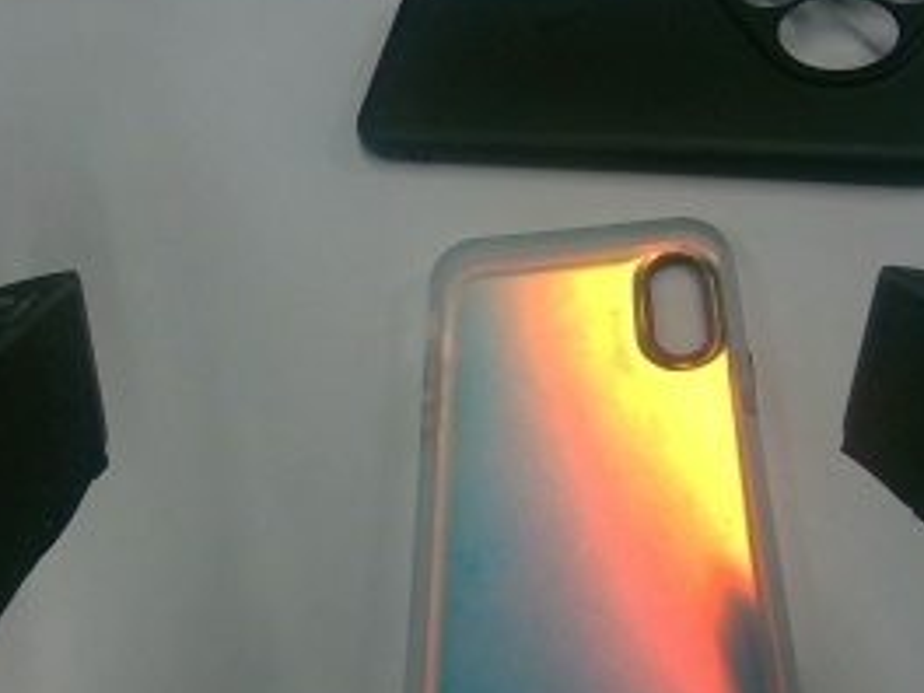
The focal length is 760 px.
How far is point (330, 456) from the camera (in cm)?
19.1
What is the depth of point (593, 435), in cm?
17.6
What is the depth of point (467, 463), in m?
0.181
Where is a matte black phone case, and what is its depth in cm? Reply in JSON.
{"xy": [607, 64], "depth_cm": 21.8}
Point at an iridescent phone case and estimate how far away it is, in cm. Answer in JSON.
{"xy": [596, 624], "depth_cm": 15.6}
